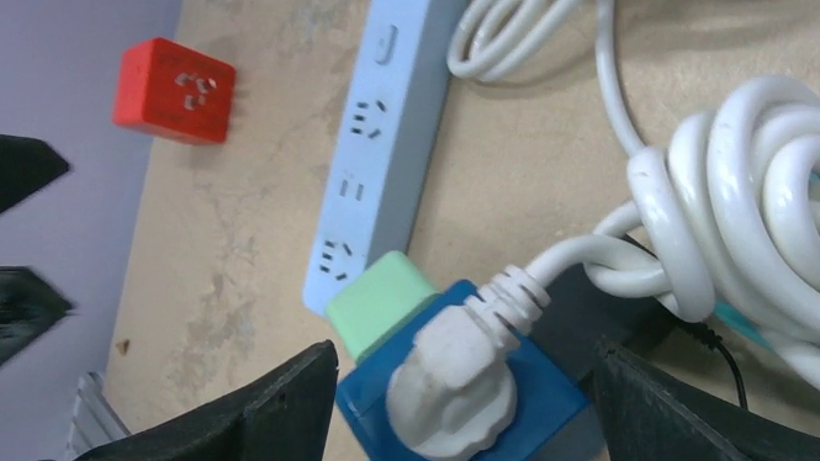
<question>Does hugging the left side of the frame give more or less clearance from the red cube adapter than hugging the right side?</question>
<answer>less</answer>
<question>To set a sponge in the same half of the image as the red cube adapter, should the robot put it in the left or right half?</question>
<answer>left</answer>
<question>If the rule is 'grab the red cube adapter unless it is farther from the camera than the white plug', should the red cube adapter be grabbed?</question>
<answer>no</answer>
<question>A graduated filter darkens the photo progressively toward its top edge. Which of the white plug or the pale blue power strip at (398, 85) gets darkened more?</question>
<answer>the pale blue power strip</answer>
